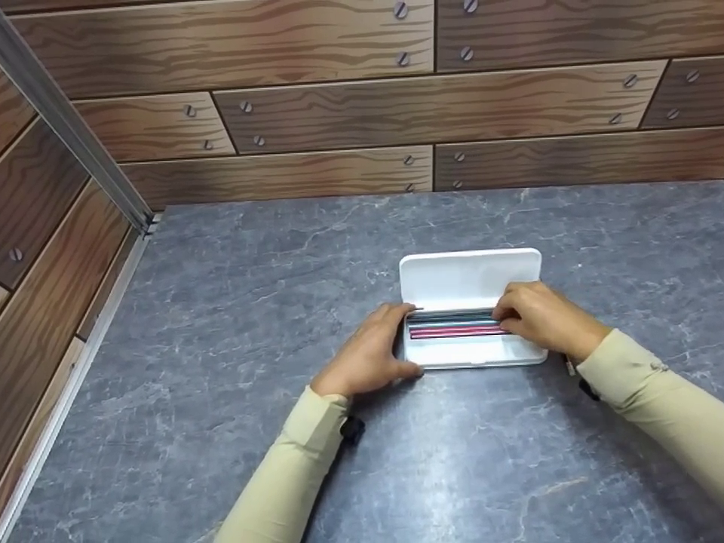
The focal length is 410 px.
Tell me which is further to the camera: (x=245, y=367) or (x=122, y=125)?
(x=122, y=125)

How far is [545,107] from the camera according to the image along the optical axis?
64.8 cm

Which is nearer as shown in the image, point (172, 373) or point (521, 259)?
point (521, 259)

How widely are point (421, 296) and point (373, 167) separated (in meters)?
0.28

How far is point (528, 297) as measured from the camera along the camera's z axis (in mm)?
505

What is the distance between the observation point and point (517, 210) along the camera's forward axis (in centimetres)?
73.7

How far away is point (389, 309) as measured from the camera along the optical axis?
583 mm

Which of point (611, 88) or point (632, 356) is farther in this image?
point (611, 88)

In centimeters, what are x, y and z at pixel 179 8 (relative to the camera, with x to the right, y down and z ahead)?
(-24.5, -35.5, 56.6)

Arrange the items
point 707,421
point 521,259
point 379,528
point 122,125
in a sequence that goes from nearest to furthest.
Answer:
1. point 707,421
2. point 379,528
3. point 521,259
4. point 122,125

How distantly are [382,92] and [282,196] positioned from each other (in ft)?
0.97

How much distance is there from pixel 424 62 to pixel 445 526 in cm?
61.9

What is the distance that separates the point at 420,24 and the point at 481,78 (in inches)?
5.03

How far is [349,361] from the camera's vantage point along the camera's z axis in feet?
1.64

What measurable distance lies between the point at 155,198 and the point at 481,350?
697 millimetres

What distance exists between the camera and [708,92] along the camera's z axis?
0.61 m

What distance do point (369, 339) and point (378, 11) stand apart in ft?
1.45

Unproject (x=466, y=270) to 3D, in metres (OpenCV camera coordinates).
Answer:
(0.153, -0.002, 0.587)

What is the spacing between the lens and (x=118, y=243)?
840 mm

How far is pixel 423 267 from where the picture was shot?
590 mm

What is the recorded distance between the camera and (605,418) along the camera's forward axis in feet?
1.68

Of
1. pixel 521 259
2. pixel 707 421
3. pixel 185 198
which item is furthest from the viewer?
pixel 185 198

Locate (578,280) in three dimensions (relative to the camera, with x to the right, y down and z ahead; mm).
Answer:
(349, 15, 636)
